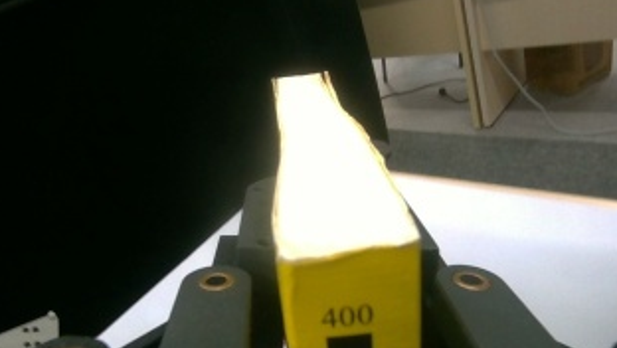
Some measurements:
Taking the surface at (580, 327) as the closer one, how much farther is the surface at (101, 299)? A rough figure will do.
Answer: Just about 33 in.
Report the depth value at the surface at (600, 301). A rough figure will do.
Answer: Roughly 13 in.
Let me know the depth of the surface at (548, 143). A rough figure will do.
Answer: It's roughly 61 in from the lens.
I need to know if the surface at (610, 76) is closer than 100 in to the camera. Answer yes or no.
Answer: Yes.
